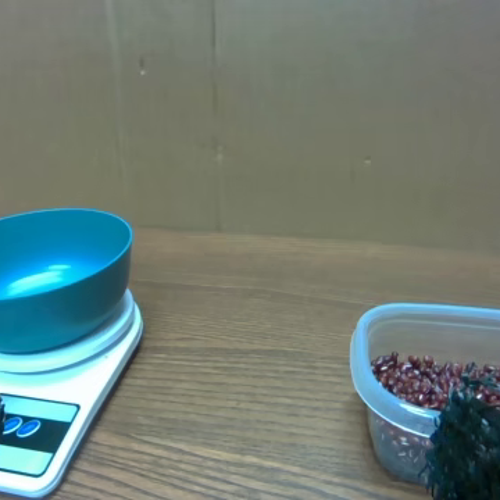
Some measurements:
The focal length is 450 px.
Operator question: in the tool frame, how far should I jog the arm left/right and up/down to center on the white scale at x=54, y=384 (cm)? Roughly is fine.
left 13, then down 16
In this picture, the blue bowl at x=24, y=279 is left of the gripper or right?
left
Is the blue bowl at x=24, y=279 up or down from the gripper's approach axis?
down
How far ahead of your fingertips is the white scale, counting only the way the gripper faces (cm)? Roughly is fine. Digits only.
19
